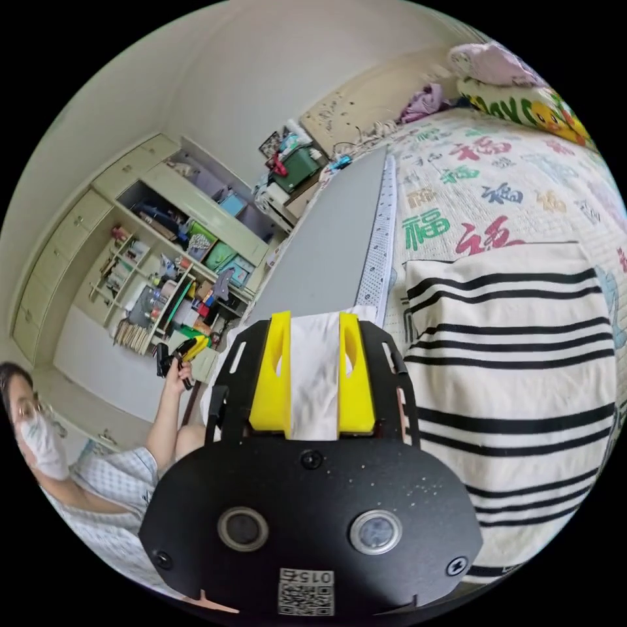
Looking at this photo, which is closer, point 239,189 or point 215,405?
point 215,405

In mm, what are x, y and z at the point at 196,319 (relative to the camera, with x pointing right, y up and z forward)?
(-1450, -28, 1985)

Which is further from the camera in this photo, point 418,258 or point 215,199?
point 215,199

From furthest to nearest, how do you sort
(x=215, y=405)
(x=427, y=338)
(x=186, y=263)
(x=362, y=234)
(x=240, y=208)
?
(x=240, y=208) > (x=186, y=263) > (x=362, y=234) > (x=427, y=338) > (x=215, y=405)

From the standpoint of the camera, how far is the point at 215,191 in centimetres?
199.3

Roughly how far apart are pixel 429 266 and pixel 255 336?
0.210 m

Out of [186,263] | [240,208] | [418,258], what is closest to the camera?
[418,258]

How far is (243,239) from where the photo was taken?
2143mm

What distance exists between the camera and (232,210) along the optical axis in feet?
6.842

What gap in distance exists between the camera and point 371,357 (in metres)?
0.084

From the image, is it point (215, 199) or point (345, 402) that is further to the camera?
point (215, 199)

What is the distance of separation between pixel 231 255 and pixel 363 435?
2423 mm

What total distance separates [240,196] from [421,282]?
2.763 metres

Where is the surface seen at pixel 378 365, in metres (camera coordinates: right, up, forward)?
(0.029, -0.022, 0.080)

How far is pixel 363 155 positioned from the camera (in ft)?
2.861

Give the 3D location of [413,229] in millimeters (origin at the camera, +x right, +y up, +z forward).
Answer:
(179, 161, 289)

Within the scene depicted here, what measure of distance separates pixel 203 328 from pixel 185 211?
1.422m

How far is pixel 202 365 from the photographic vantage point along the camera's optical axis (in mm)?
1772

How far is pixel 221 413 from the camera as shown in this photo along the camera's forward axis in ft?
0.204

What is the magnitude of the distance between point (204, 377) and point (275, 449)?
86.86 inches

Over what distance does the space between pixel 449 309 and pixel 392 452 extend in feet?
0.501

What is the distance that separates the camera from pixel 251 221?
2.390 meters

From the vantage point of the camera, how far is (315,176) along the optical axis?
1.402m
